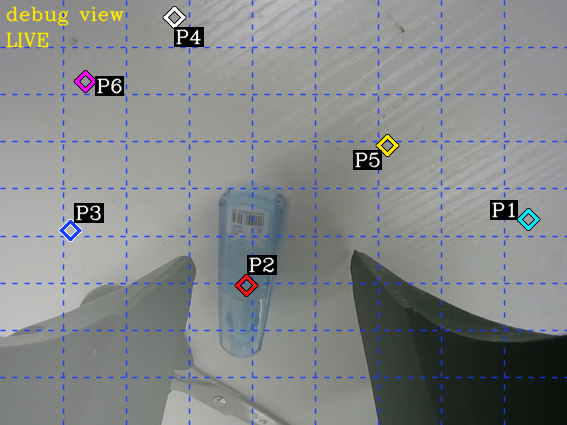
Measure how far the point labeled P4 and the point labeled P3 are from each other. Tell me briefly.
It comes to 4.1 in.
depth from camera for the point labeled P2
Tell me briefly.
I'd estimate 6.0 in.
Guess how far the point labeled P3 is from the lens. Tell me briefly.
The depth is 6.3 in.
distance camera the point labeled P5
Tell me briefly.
Approximately 5.6 in.
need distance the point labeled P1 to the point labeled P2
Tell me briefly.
Straight line: 4.8 in.
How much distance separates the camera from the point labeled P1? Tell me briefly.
Roughly 5.9 in from the viewpoint.
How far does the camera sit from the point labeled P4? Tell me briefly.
Maybe 5.1 in.
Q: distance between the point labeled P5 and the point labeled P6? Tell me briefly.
Looks like 4.8 in.
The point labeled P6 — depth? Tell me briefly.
Estimated at 5.5 in.
